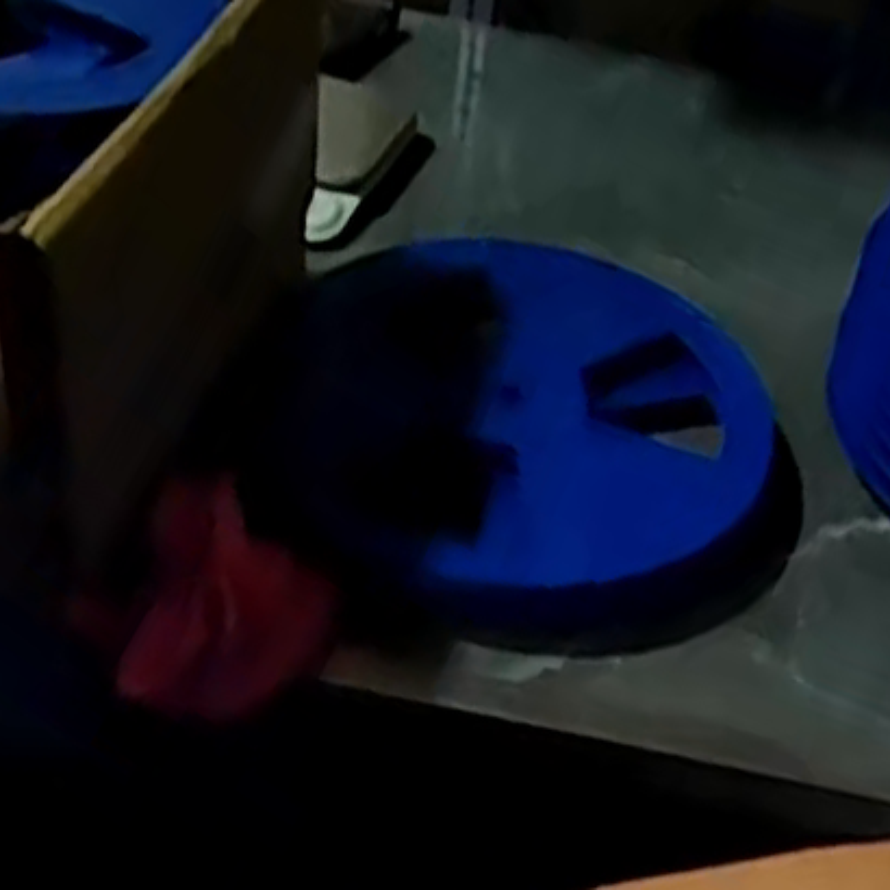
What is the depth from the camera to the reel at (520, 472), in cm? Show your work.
Opposite edges: (243, 458), (794, 458)
Real size parallel to the image plane ≈ 35.1 cm
Apparent size = 794 - 243 = 551 px
Focal length ≈ 1380 px
Distance from the camera = focal length · real size / apparent size = 1380 · 35.1 / 551 = 87.9 cm
